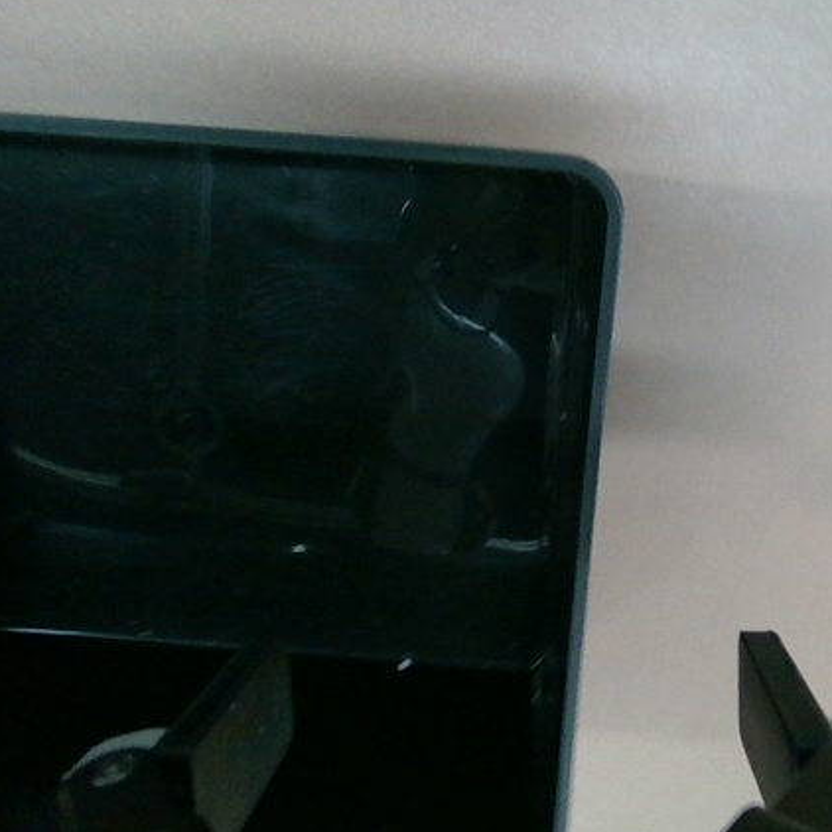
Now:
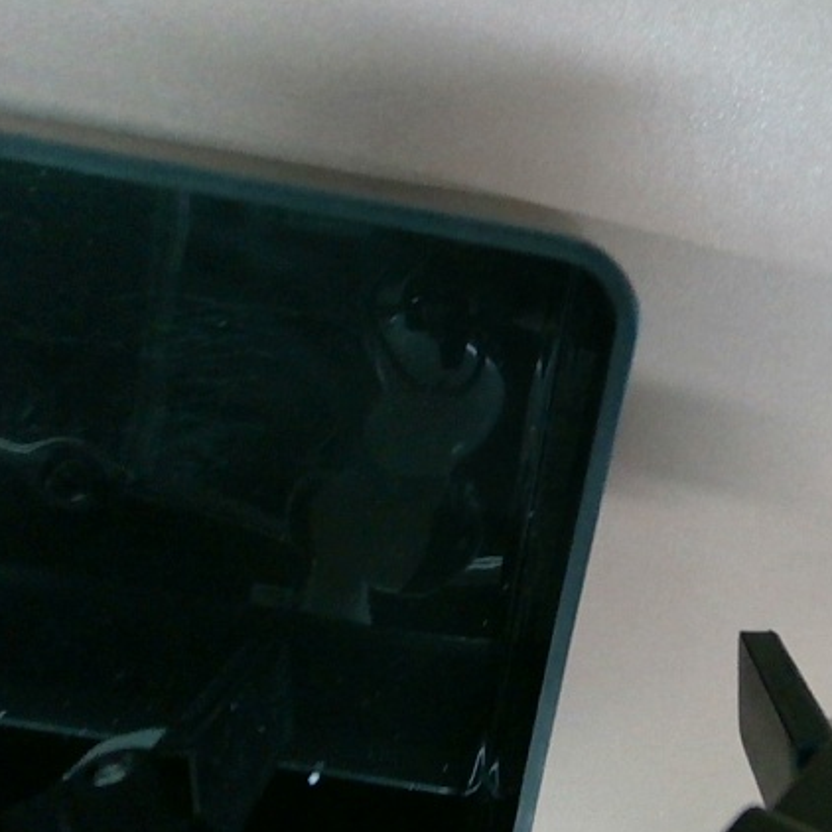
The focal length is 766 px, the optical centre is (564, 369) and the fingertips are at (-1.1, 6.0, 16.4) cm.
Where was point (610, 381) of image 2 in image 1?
[603, 293]
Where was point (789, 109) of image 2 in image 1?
[735, 62]
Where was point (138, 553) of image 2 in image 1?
[249, 483]
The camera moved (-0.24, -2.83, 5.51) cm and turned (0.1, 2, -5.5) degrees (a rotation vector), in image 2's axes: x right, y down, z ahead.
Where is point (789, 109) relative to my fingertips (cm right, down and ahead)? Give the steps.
Same point in image 1: (735, 62)
Lens distortion: small
With the camera's turn undone = (735, 62) rotated by (-0.1, -2, 5.5) degrees = (735, 82)
Shift in x = 735 - 789 = -54 px
Pixels from centre = 735 - 564 = 171 px
Depth = (focal length × move right - pixels from centre × move ahead) / shift = (766 × (-0.24) - 171 × 5.51) / (-54) = (-183.84 - 942.21) / (-54) = -1126.05 / (-54) = 20.9 cm
Right of the camera = (x - centre x) × depth / focal length = (789 - 564) × 20.9 / 766 = 6.1 cm
Down from the camera = (y - centre y) × depth / focal length = (109 - 369) × 20.9 / 766 = -7.1 cm
Offset = (right, down, depth) - fingertips = (6.1, -7.1, 20.9) - (-1.1, 6.0, 16.4) = (7.2, -13.1, 4.5) cm
If I closed now, would that point be between the fingertips? no
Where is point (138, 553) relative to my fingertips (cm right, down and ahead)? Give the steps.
Same point in image 1: (249, 483)
Lens distortion: small
With the camera's turn undone = (249, 483) rotated by (-0.1, -2, 5.5) degrees = (207, 454)
Shift in y = 454 - 553 = -99 px
Pixels from centre = 454 - 369 = 85 px
Depth = (focal length × move down - pixels from centre × move ahead) / shift = (766 × (-2.83) - 85 × 5.51) / (-99) = (-2167.78 - 468.35) / (-99) = -2636.13 / (-99) = 26.6 cm
Right of the camera ≈ -14.9 cm
Down from the camera ≈ 6.5 cm
Offset = (right, down, depth) - fingertips = (-14.9, 6.5, 26.6) - (-1.1, 6.0, 16.4) = (-13.8, 0.5, 10.2) cm
If I closed now, would that point be between the fingertips? no
